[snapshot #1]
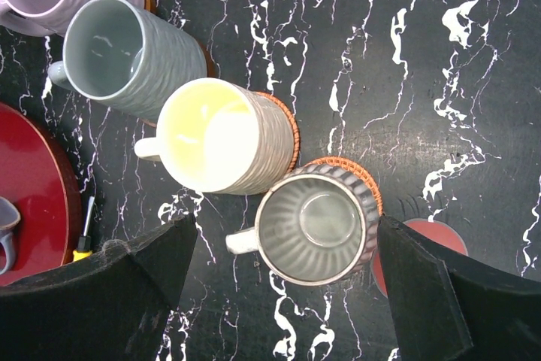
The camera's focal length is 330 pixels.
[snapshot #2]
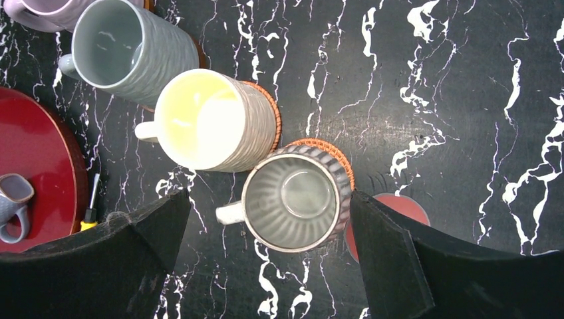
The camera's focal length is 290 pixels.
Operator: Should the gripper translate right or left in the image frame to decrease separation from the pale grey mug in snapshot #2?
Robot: Left.
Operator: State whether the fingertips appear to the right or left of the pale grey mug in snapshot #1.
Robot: Right.
